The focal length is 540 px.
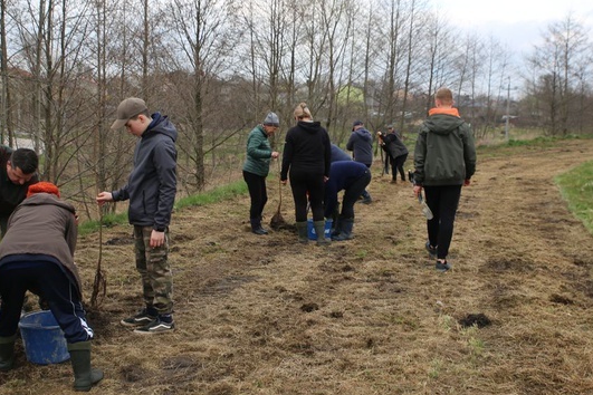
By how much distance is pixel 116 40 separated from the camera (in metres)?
12.8

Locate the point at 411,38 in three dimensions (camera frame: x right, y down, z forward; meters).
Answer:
(5.46, -7.57, 25.31)

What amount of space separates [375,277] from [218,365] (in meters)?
2.65

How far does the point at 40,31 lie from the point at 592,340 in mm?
10641

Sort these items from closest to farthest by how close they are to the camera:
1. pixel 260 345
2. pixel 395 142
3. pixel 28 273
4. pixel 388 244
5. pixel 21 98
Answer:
pixel 28 273
pixel 260 345
pixel 388 244
pixel 21 98
pixel 395 142

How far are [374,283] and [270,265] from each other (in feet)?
4.51

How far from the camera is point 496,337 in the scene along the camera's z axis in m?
4.40

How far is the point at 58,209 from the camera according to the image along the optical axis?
3.70 meters

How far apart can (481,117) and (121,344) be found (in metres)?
39.0

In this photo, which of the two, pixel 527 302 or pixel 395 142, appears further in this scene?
pixel 395 142

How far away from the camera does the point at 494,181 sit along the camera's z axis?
15.3m

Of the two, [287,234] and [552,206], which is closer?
[287,234]

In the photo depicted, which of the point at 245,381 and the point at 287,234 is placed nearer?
the point at 245,381

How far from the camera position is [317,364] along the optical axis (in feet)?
12.9

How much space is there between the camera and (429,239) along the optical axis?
6.90m

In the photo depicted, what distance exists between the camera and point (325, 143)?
7237mm

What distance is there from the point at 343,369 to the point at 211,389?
0.92m

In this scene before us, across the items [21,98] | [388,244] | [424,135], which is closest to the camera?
[424,135]

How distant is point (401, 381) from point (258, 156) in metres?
4.89

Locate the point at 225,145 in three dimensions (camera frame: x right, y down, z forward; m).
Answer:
(-2.77, -2.02, 20.70)

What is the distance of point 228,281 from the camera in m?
5.93

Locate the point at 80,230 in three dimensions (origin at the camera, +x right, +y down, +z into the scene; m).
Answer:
(-3.36, 0.51, 8.36)

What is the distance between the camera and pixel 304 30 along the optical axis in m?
20.3
